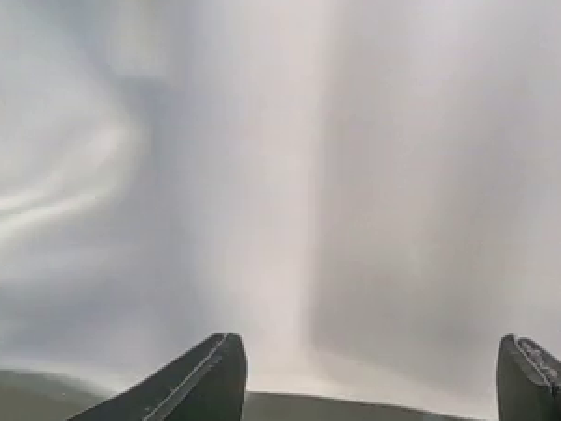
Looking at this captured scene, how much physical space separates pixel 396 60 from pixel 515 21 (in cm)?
4.5

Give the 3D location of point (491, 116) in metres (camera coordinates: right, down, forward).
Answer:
(0.077, -0.034, 0.262)

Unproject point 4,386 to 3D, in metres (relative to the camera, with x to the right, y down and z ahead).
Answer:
(-0.120, 0.078, 0.333)

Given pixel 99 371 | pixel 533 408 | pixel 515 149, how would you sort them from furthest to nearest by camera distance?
pixel 99 371
pixel 515 149
pixel 533 408

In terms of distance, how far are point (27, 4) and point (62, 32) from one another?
1.9 cm

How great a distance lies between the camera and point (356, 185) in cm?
28.1

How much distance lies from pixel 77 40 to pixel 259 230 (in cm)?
10.8

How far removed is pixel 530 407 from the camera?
4.61 inches

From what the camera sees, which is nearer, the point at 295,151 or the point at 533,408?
the point at 533,408

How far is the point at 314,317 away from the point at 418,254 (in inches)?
1.94

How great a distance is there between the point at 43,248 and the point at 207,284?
74 mm

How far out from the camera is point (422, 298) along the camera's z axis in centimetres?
27.4

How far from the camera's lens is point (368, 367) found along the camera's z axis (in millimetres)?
281

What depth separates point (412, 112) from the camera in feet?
0.888

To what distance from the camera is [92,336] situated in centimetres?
31.9

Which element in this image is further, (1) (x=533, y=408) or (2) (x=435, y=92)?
(2) (x=435, y=92)

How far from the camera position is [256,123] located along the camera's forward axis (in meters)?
0.293

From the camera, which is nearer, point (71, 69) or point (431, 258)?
point (431, 258)

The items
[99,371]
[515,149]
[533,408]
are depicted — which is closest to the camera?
[533,408]

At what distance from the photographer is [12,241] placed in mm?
324

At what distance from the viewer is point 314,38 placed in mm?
280

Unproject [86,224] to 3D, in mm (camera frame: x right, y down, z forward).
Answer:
(-80, 7, 319)

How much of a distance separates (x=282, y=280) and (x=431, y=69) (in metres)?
0.099
